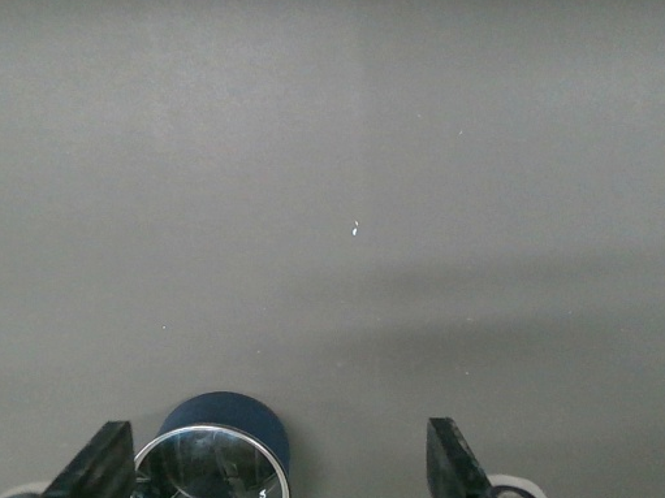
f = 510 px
Question: Is the point at (37, 51) more in the foreground than the point at (393, 480)? Write 1 for yes and 0 for no.
Answer: 1

Question: Need depth of the point at (385, 3) from the camera.
Answer: 0.506 m from the camera.

Question: What's the depth of the point at (159, 484) in this frame?
Answer: I'd say 0.513 m.

Question: distance from camera to the point at (253, 222)?
Answer: The camera is 0.543 m from the point at (253, 222).

